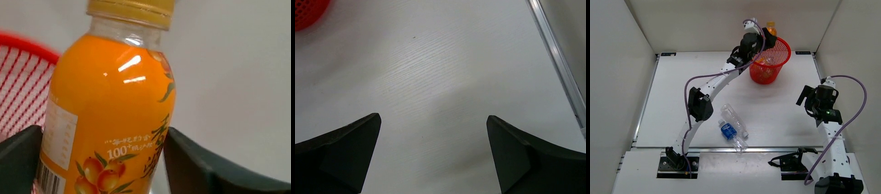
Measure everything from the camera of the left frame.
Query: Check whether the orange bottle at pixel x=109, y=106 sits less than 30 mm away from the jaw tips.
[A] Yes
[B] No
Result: B
